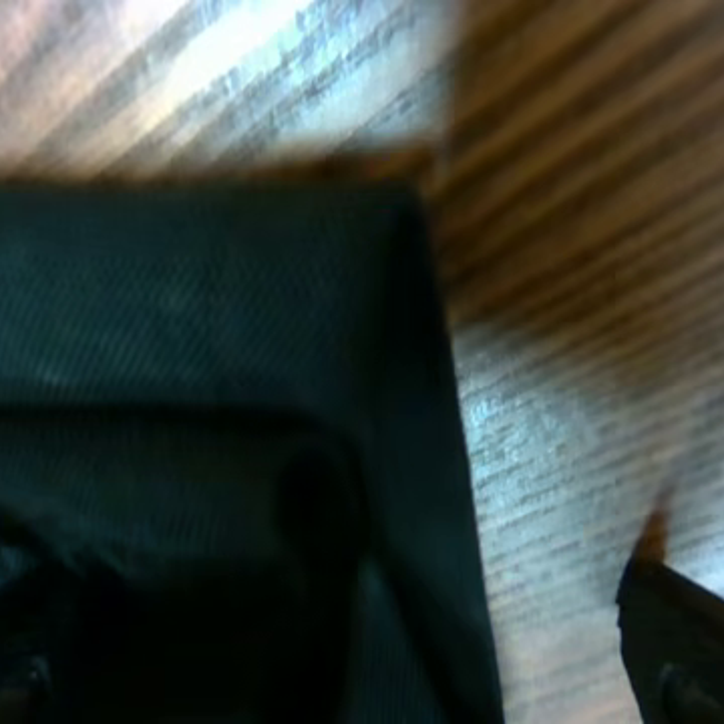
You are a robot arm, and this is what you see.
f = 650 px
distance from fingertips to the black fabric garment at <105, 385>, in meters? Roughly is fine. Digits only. 0.05
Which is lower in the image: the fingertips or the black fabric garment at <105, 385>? the fingertips
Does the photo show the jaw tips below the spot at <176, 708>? no
